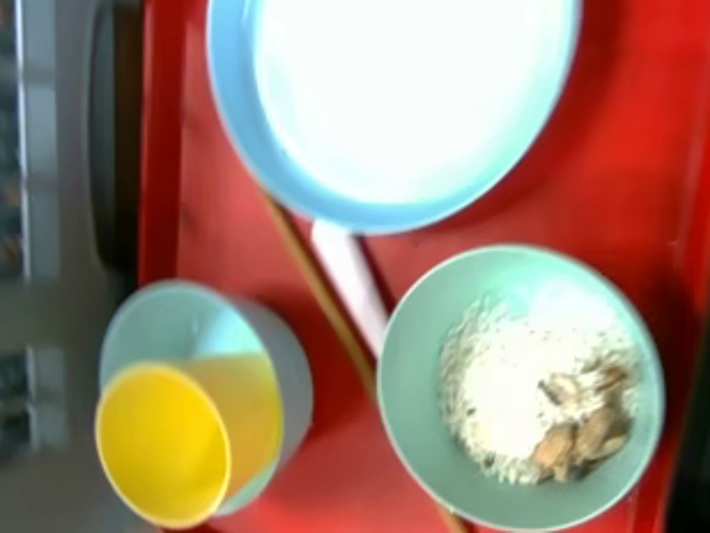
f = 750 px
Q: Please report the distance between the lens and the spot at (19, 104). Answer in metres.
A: 0.392 m.
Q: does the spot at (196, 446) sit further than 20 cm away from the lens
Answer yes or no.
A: Yes.
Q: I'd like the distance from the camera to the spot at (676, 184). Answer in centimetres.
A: 30.1 cm.
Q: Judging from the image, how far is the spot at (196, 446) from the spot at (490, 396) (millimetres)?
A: 149 mm.
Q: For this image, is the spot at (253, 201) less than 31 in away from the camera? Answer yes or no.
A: Yes.
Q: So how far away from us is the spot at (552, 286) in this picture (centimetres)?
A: 31.2 cm.
